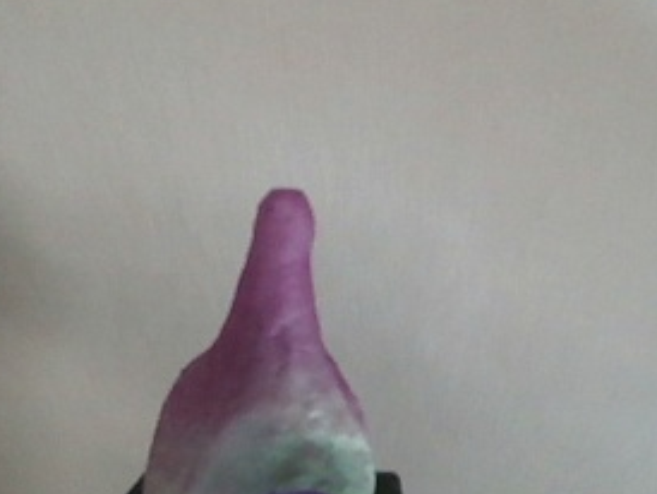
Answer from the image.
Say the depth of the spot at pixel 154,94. approx. 23.2 centimetres
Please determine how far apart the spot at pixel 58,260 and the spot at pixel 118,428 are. approx. 4.8 centimetres
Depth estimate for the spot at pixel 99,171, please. approx. 23.0 centimetres
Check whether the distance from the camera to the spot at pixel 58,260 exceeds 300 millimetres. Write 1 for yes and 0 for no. 0
